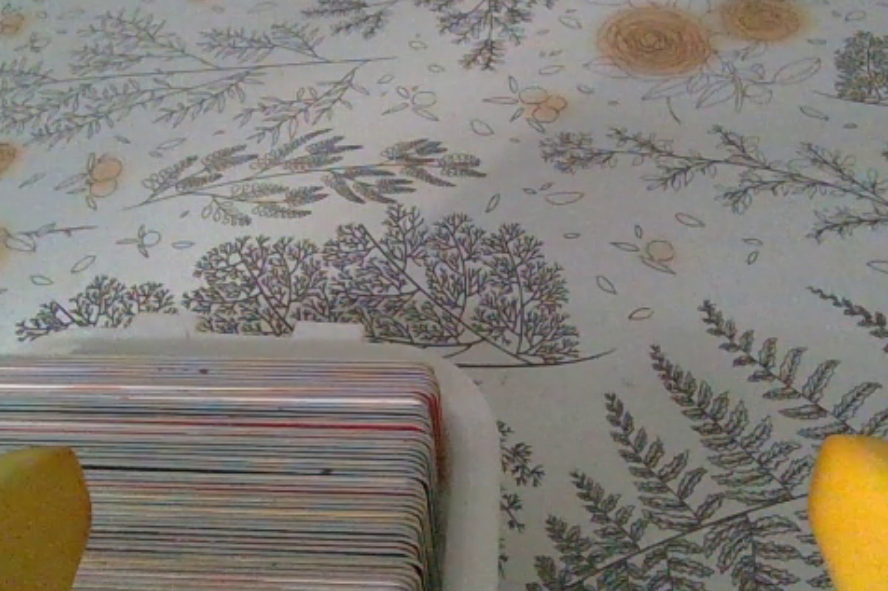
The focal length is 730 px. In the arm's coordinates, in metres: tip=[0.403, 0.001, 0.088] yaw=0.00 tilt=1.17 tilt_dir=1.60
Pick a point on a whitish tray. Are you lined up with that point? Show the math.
Whitish tray: pixel (469, 500)
Spot straight below the gripper: (461, 548)
Error right in the picture ≈ 0.002 m
Error up in the picture ≈ 0.007 m
Picture right, in the arm's axes = (cos(yaw), sin(yaw)) = (cos(0.00), sin(0.00)) = (1.000, 0.000)
Picture up, in the arm's axes = (-sin(yaw), cos(yaw)) = (0.000, 1.000)
Move = error right × picture right + error up × picture up = 0.002 × (1.000, 0.000) + 0.007 × (0.000, 1.000) = (0.002, 0.007) m
New position = tip + move = (0.403, 0.001) + (0.002, 0.007) = (0.405, 0.008) m
Distance to move = √(0.002² + 0.007²) = 0.007 m
Lined up (within 0.02 m)? 0.007 < 0.02, so yes
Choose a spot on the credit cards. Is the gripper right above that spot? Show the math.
Credit cards: pixel (202, 521)
Spot straight below the gripper: (461, 548)
Error right in the picture ≈ -0.038 m
Error up in the picture ≈ 0.001 m
Picture right, in the arm's axes = (cos(yaw), sin(yaw)) = (cos(0.00), sin(0.00)) = (1.000, 0.000)
Picture up, in the arm's axes = (-sin(yaw), cos(yaw)) = (0.000, 1.000)
Move = error right × picture right + error up × picture up = -0.038 × (1.000, 0.000) + 0.001 × (0.000, 1.000) = (-0.038, 0.001) m
New position = tip + move = (0.403, 0.001) + (-0.038, 0.001) = (0.365, 0.002) m
Distance to move = √((-0.038)² + 0.001²) = 0.038 m
Lined up (within 0.02 m)? 0.038 ≥ 0.02, so no
